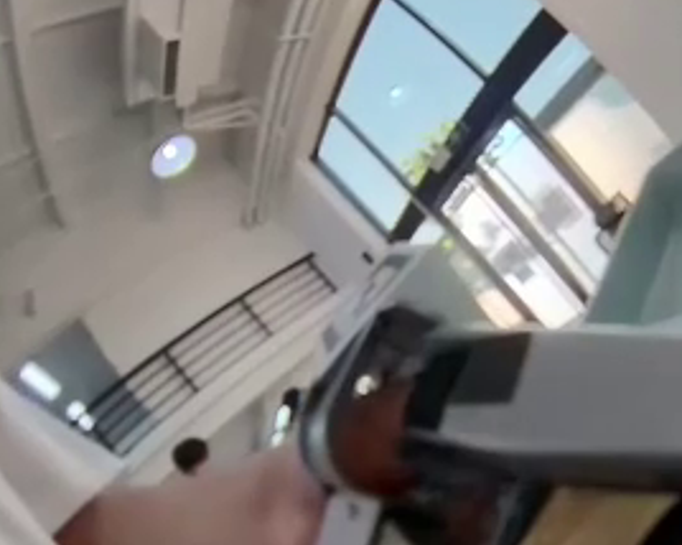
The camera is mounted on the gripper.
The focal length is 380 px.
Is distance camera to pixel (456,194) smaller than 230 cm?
No.
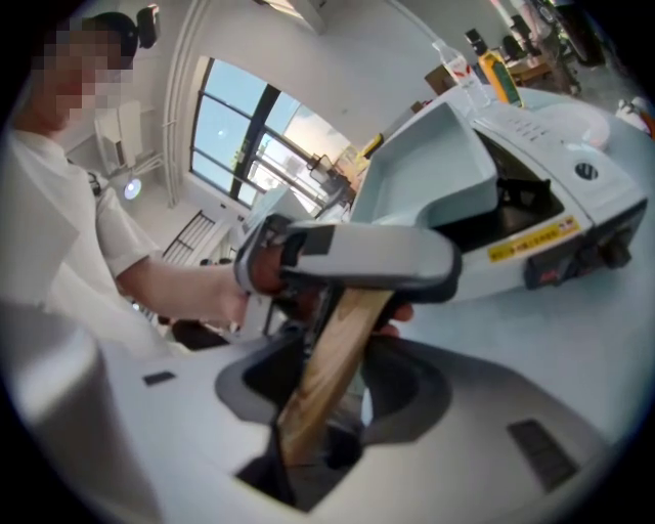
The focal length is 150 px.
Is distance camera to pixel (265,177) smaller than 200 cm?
No.
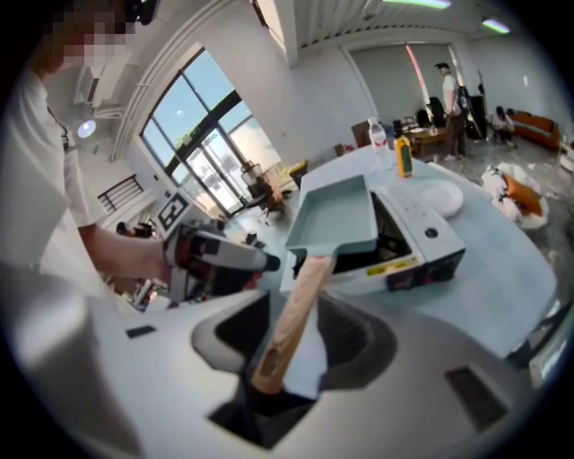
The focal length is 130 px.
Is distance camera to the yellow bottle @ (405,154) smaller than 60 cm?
Yes.
